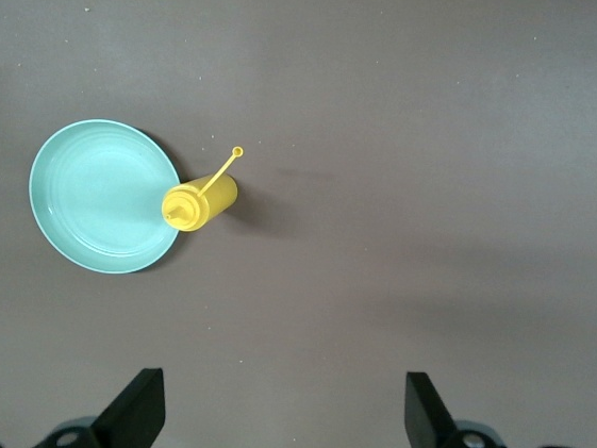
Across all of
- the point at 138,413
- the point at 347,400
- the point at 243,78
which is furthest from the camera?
the point at 347,400

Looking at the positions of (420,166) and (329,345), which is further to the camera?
(329,345)

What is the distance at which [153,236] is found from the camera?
553mm

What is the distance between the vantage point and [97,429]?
0.116 m

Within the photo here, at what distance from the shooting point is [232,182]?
521mm

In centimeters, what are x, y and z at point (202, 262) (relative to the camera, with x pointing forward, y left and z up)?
(56.8, 13.0, -5.2)

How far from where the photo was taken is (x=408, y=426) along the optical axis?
13.9cm

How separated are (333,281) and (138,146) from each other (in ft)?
1.010

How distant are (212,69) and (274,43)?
3.26 inches

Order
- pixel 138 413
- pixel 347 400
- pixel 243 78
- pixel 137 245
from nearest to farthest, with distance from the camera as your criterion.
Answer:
pixel 138 413 < pixel 243 78 < pixel 137 245 < pixel 347 400

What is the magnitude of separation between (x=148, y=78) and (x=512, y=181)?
479mm

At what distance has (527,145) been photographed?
50.6 centimetres

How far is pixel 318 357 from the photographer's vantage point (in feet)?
1.918

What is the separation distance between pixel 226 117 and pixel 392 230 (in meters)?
0.258

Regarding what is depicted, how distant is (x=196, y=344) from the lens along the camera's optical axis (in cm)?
59.4

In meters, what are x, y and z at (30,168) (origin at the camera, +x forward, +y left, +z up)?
(0.558, 0.355, 0.073)

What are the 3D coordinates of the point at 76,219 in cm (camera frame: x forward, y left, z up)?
(55.9, 29.6, 0.6)

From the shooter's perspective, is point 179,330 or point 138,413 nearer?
point 138,413

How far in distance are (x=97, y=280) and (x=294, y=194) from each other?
30.3 cm

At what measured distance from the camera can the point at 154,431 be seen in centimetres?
14.1

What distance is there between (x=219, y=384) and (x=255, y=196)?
286mm

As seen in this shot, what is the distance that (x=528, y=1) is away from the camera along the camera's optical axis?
1.556ft

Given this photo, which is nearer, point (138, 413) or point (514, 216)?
point (138, 413)
